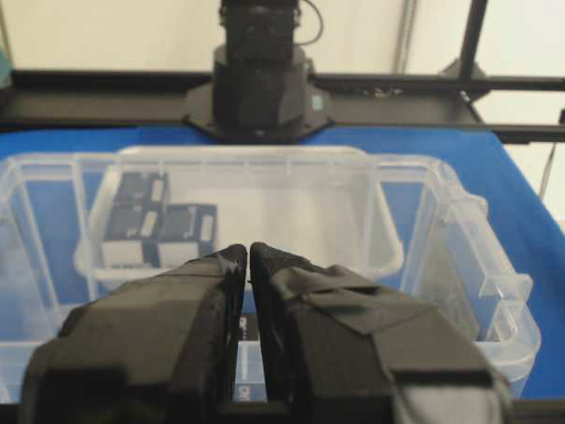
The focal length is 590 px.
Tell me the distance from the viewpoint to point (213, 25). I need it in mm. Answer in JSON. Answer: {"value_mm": 1320}
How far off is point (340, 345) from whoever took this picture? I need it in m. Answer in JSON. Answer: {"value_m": 0.066}
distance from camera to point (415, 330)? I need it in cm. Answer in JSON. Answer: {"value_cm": 6.9}
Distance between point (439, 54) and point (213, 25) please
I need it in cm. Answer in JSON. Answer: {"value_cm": 52.8}
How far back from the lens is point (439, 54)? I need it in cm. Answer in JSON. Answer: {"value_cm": 138.6}
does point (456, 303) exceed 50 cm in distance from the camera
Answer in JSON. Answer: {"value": false}
